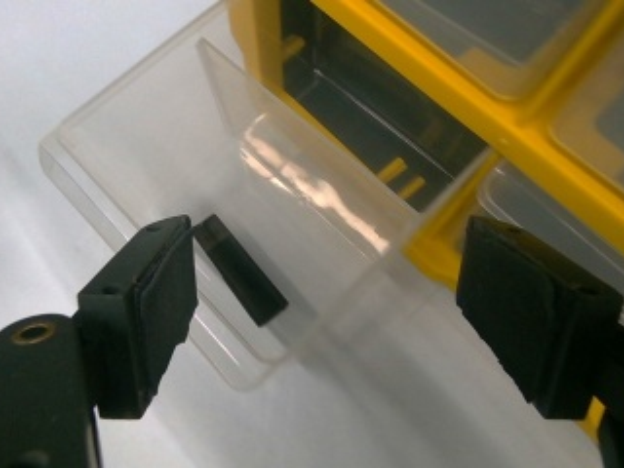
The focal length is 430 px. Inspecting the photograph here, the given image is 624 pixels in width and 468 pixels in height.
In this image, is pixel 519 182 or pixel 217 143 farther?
pixel 217 143

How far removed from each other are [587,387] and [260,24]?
0.637 feet

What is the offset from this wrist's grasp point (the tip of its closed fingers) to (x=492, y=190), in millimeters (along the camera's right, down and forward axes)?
(59, -22, 38)

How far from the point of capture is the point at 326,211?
0.250 metres

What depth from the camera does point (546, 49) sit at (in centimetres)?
12.0

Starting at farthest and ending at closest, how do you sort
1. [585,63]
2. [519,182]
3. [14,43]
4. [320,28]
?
[14,43]
[320,28]
[519,182]
[585,63]

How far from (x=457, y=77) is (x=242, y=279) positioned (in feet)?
0.411

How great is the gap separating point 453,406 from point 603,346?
16.2 cm

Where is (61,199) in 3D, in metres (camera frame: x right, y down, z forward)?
(-0.151, -0.021, 0.248)

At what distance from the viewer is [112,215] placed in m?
0.137

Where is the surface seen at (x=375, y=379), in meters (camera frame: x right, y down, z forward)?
(0.032, 0.074, 0.217)

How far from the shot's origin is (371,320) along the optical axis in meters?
0.228

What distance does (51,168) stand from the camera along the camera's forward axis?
0.149 meters

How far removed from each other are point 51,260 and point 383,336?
0.190m

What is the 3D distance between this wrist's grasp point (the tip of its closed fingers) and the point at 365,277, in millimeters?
125

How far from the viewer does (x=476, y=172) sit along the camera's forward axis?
150 millimetres

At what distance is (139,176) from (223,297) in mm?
78

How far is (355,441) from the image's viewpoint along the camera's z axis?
20.7cm

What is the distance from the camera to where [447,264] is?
0.216 m

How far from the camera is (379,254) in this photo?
24.0 centimetres

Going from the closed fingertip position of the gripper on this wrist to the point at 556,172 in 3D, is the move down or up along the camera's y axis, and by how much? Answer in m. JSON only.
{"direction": "up", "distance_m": 0.025}

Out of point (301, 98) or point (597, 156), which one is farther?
point (301, 98)

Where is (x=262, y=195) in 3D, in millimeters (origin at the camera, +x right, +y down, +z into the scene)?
(-30, -23, 253)

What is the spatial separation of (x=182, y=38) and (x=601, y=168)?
0.510 feet

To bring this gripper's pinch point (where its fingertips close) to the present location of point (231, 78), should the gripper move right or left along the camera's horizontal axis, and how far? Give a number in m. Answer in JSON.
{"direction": "left", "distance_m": 0.040}

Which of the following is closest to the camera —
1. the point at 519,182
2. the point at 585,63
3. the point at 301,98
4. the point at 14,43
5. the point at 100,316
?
the point at 100,316
